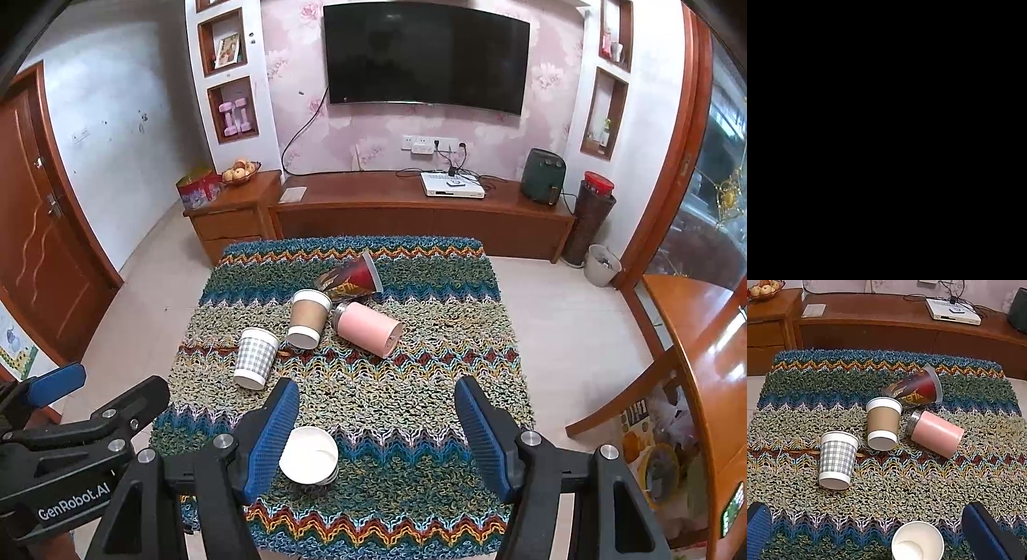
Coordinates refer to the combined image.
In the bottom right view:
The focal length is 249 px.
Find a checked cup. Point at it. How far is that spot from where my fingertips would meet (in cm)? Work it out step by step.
Where the fingertips would meet: pixel (864, 500), depth ≈ 13.1 cm
Checked cup: pixel (836, 460), depth ≈ 40.5 cm
Forward = object depth − fingertip depth = 40.5 − 13.1 = 27.4 cm
Right of the fingertips ≈ -4.6 cm
Down from the fingertips ≈ 0.5 cm
Total distance = √(forward² + right² + down²) = √(27.4² + (-4.6)² + 0.5²) = 27.8 cm
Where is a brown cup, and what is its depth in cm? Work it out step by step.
Location: (882, 423)
Edge pixels: (884, 397), (884, 451)
Apparent size = 451 − 397 = 54 px
True size ≈ 10.1 cm
Depth = focal length × true size ÷ apparent size = 249 × 10.1 ÷ 54 = 46.6 cm
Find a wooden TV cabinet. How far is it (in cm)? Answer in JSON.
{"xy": [904, 328], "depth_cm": 133.5}
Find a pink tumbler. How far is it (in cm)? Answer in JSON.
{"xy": [935, 433], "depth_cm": 44.2}
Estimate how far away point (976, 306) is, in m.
1.52
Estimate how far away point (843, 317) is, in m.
1.33
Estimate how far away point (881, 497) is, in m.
0.43
